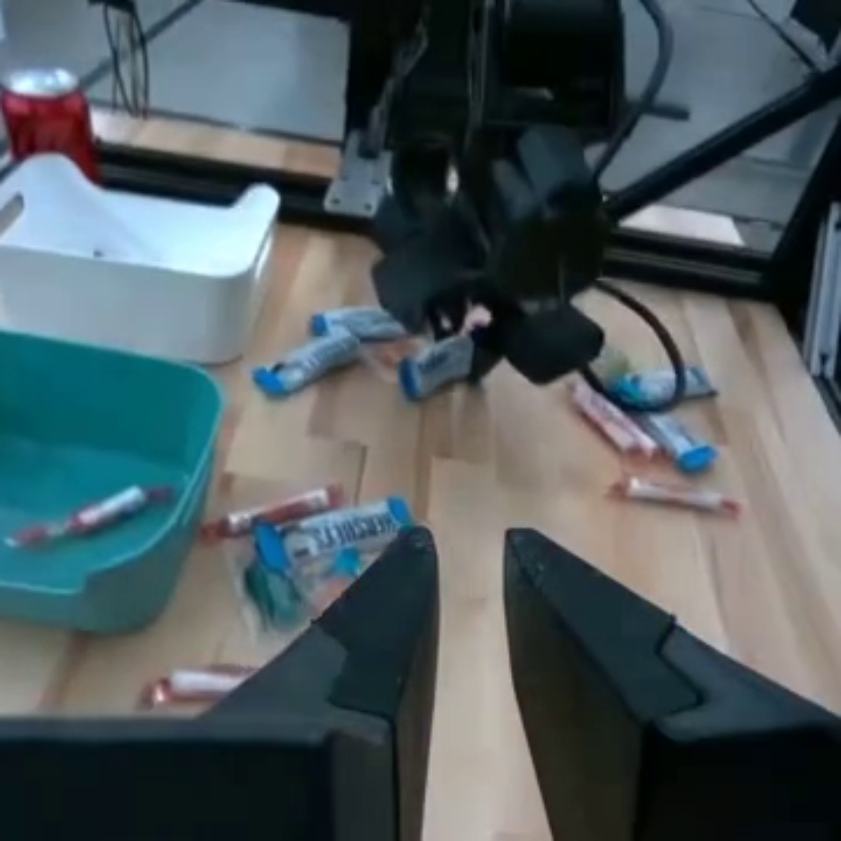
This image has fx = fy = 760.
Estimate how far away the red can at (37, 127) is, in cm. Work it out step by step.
Real size ≈ 6.0 cm
Opposite edges: (8, 132), (89, 121)
Apparent size = √((89 − 8)² + (132 − 121)²) = 82 px
Depth = focal length × real size ÷ apparent size = 760 × 6.0 ÷ 82 = 55.6 cm
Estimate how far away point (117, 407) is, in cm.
44.1
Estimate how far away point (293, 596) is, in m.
0.40
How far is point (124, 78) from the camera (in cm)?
112.0
